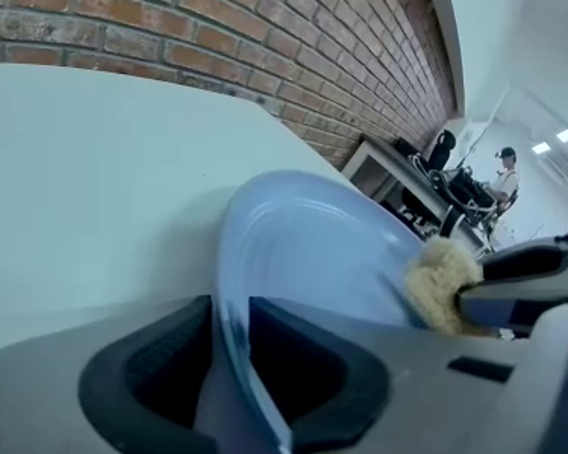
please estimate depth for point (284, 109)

693 mm.

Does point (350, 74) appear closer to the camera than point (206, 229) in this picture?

No.

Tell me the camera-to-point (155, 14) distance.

270 mm.

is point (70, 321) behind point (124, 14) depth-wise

No.

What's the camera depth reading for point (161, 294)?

111 mm.

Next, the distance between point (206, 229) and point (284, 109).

660 mm.

